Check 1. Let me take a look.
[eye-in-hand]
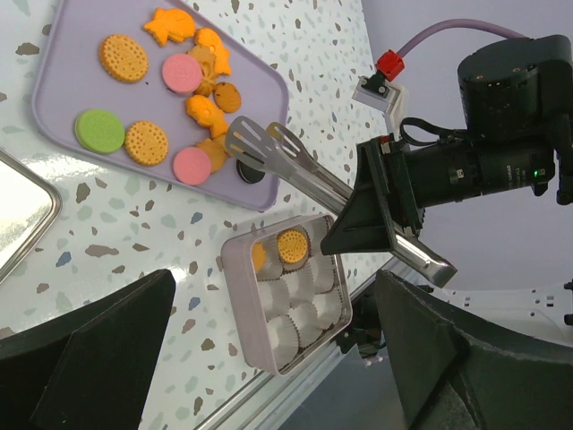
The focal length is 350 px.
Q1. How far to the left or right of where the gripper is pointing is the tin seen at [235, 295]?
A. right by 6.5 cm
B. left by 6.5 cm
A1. B

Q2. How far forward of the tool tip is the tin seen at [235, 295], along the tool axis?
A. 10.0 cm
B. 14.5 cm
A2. B

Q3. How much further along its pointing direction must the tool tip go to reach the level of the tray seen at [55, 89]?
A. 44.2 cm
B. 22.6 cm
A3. B

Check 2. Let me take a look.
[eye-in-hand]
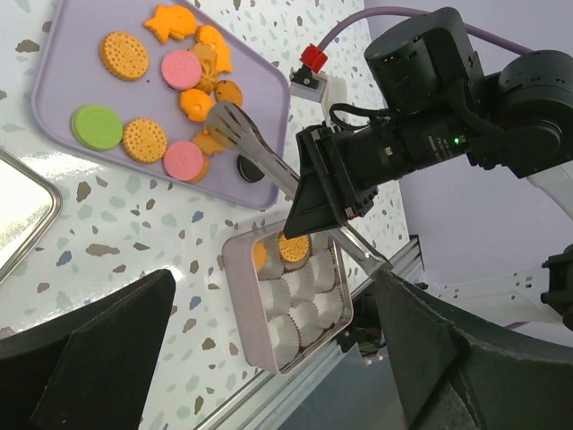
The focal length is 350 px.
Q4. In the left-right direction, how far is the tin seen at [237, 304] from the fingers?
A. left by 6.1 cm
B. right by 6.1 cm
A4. A

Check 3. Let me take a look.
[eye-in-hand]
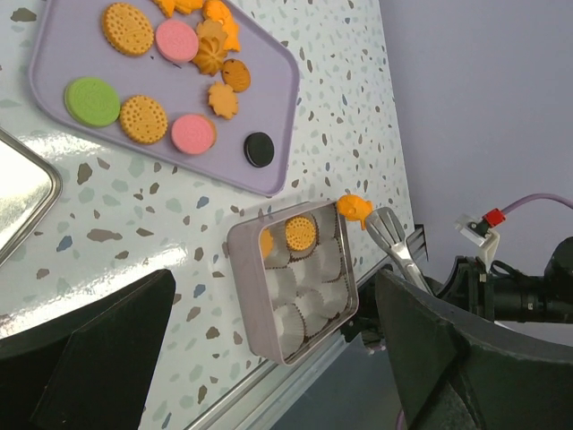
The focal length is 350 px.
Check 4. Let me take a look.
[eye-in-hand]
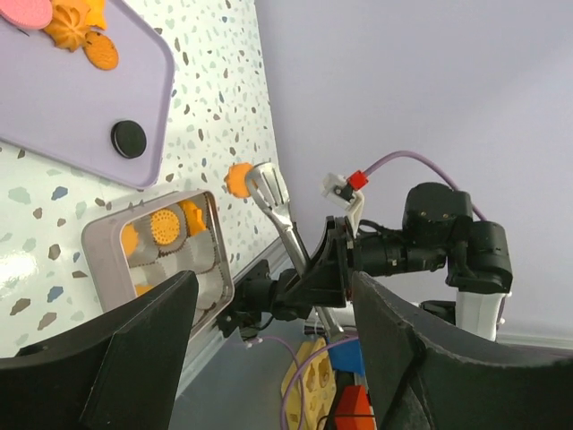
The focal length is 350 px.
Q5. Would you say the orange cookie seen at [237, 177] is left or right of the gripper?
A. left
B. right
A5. A

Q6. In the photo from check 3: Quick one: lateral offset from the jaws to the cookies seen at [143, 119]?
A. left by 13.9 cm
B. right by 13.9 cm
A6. A

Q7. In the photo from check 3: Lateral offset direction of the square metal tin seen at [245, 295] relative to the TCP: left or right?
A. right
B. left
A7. B

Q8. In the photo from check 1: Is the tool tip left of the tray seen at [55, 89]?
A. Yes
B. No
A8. B

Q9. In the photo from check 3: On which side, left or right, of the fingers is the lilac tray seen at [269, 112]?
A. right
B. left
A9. B

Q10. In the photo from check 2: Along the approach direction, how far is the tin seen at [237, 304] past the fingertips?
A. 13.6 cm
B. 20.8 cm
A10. A

